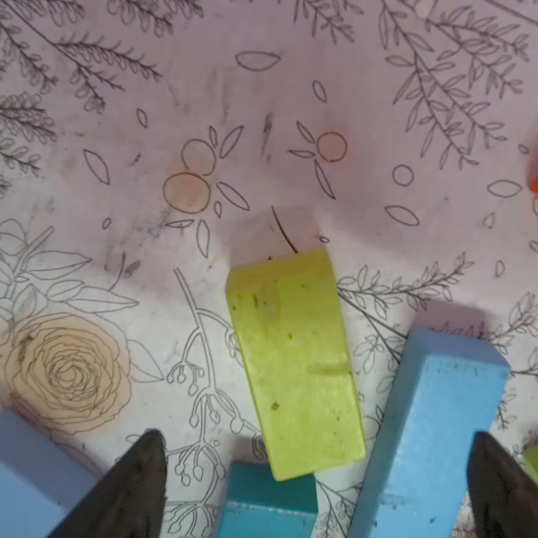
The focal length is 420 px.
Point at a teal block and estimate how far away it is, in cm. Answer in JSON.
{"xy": [264, 516], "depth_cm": 12.8}
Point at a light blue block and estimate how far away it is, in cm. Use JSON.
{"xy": [425, 443], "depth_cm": 12.9}
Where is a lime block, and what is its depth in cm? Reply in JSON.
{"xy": [299, 367], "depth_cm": 11.7}
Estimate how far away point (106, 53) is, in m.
0.108
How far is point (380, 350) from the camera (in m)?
0.135
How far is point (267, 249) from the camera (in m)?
0.124
